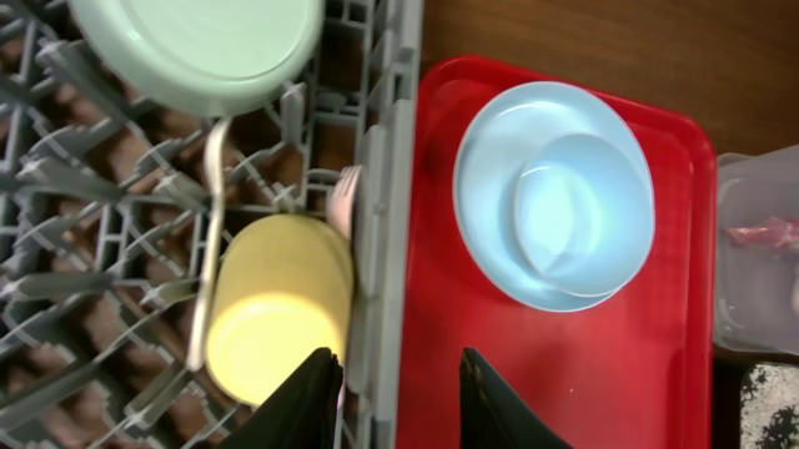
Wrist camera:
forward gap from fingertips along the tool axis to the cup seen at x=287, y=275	8.5 cm
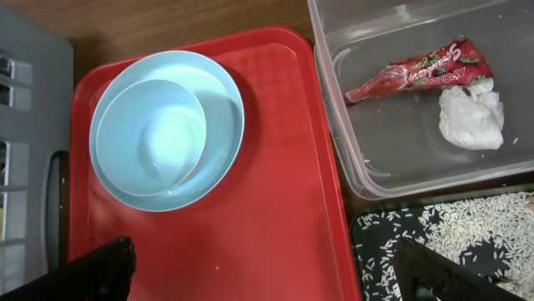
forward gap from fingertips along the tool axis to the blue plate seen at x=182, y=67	26.0 cm
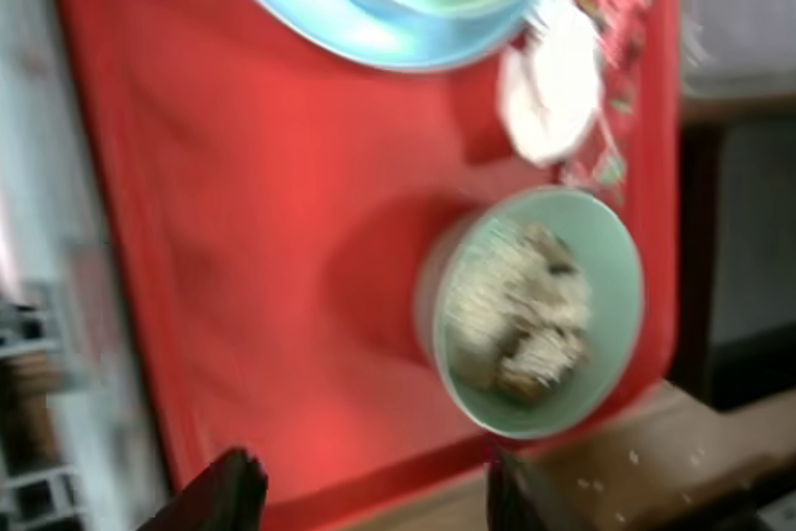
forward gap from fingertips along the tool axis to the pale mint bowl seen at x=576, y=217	19.3 cm
